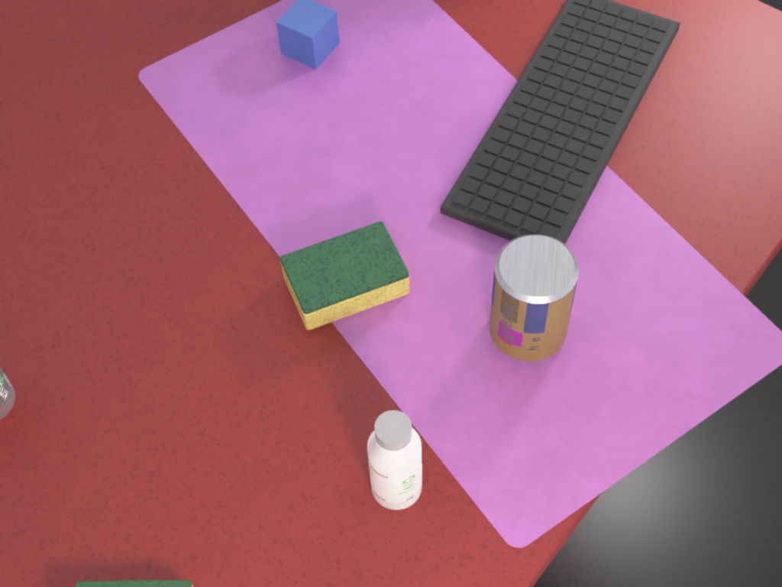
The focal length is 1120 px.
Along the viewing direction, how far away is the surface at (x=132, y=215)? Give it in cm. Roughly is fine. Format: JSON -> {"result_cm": 117}
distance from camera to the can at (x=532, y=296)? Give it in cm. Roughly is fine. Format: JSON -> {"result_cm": 97}
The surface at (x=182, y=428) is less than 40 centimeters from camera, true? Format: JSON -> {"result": false}
